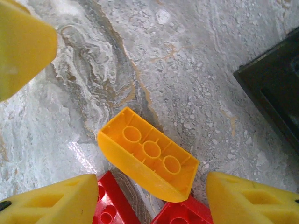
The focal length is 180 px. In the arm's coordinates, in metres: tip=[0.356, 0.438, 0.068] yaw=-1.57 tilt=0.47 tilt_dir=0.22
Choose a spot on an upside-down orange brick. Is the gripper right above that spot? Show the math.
Upside-down orange brick: pixel (147, 154)
Where the gripper would land: (154, 174)
Gap right in the image ≈ -0.006 m
Gap up in the image ≈ 0.009 m
Image right, in the arm's axes = (cos(yaw), sin(yaw)) = (cos(-1.57), sin(-1.57)) = (0.001, -1.000)
Image up, in the arm's axes = (-sin(yaw), cos(yaw)) = (1.000, 0.001)
Move = gap right × image right + gap up × image up = -0.006 × (0.001, -1.000) + 0.009 × (1.000, 0.001) = (0.009, 0.006) m
Target = tip + move = (0.356, 0.438) + (0.009, 0.006) = (0.365, 0.444) m
Length of the move = √(0.009² + 0.006²) = 0.011 m
Lined up (within 0.02 m)? 0.011 < 0.02, so yes
